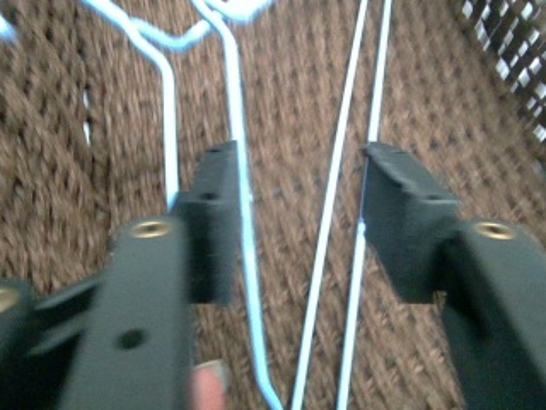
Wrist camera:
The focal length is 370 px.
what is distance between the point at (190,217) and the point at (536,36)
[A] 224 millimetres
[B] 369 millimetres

[A] 224 millimetres

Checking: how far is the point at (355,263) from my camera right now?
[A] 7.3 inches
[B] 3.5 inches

[A] 7.3 inches

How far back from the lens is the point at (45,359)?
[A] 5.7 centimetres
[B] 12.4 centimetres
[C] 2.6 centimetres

[A] 5.7 centimetres

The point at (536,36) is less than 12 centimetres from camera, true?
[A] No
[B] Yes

[A] No

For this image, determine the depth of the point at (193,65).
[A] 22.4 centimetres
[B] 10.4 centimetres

[A] 22.4 centimetres

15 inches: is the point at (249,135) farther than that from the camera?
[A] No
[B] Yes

[A] No

